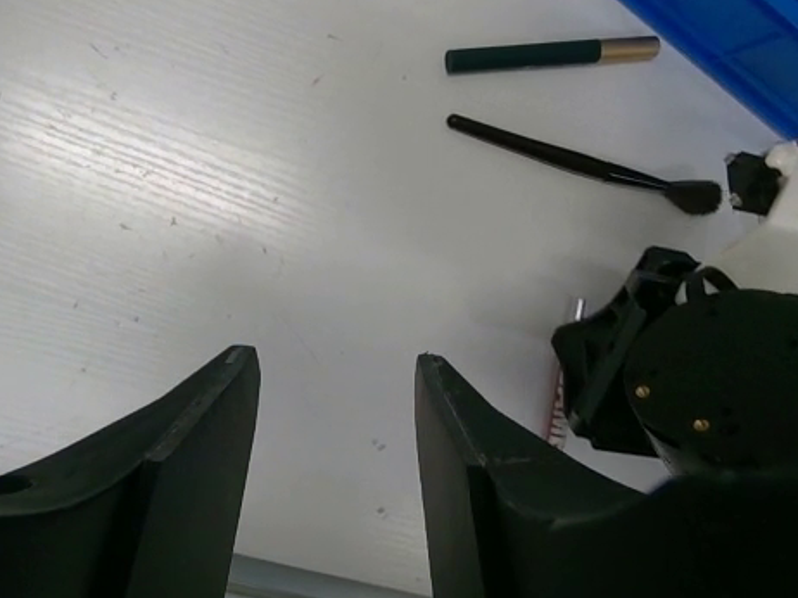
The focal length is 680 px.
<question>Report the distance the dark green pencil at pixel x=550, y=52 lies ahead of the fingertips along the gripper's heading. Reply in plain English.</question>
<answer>In the gripper's forward direction, the gap from the tips to the dark green pencil at pixel x=550, y=52 measures 27.2 centimeters.</answer>
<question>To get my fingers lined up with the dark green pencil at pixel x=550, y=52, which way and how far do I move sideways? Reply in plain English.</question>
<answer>The left/right displacement of the dark green pencil at pixel x=550, y=52 relative to the tool tip is 11.4 centimeters right.</answer>
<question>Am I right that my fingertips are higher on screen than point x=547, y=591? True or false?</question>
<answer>True.</answer>
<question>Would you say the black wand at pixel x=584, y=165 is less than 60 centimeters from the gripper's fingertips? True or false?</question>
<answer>true</answer>
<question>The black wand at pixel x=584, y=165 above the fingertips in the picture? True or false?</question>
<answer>True.</answer>
